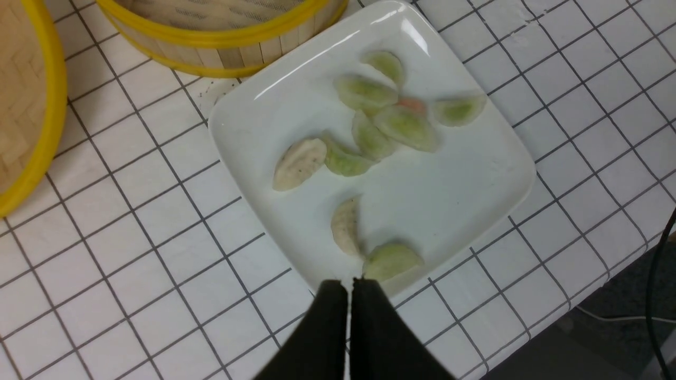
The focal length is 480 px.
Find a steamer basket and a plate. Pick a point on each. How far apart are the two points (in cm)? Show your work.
Steamer basket: at (217, 38), depth: about 38.3 cm
Plate: at (440, 196), depth: about 43.0 cm
Gap in the image plane: about 22.7 cm
Depth gap = 43.0 - 38.3 = 4.7 cm
Straight-line distance = sqrt(gap in the image plane^2 + depth gap^2) = sqrt(22.7^2 + 4.7^2) = 23.2 cm
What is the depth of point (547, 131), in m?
0.46
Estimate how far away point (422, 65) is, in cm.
45.2
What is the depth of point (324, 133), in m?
0.43
